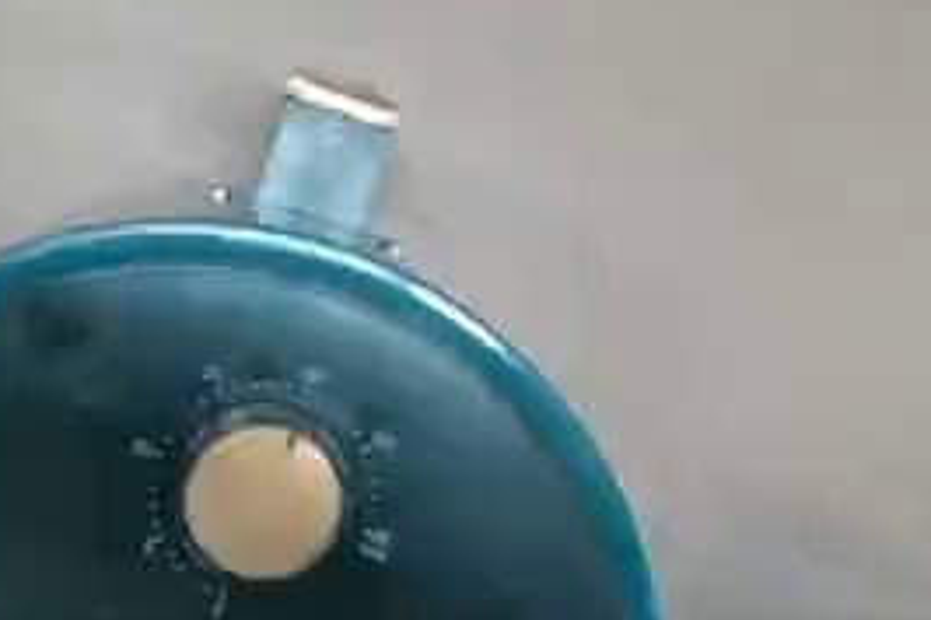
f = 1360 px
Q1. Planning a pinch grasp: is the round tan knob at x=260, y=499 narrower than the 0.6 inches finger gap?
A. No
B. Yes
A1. A. No

